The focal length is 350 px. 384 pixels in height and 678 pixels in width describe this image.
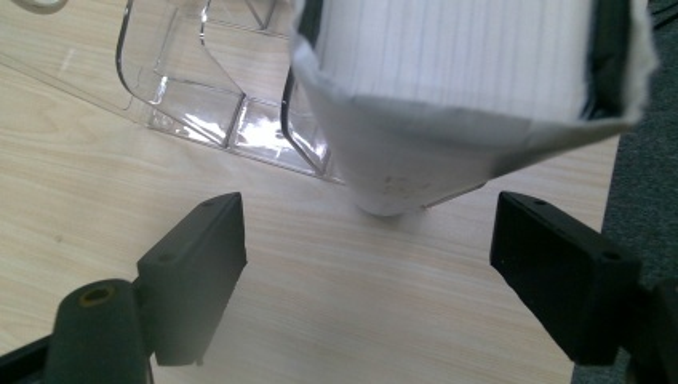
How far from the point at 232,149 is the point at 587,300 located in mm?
249

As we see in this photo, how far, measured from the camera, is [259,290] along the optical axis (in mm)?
257

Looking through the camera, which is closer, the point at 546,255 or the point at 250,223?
the point at 546,255

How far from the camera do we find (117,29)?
0.980ft

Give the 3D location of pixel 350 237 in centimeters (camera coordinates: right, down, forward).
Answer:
(0.9, 3.3, 25.2)

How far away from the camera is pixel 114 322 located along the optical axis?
0.180 ft

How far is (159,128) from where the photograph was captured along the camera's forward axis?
0.925 ft

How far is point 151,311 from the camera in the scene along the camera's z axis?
6.6 centimetres

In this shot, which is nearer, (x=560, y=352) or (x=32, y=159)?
(x=560, y=352)

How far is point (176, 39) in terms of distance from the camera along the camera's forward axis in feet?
0.632

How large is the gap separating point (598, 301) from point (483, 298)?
0.184m

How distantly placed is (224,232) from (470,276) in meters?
0.200

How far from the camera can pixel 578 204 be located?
0.766ft

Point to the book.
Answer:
(464, 72)

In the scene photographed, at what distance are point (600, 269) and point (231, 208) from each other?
8.0 centimetres

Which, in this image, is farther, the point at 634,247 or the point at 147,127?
the point at 634,247

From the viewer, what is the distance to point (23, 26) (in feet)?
1.025

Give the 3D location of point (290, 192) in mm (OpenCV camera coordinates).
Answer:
(-36, 1, 262)
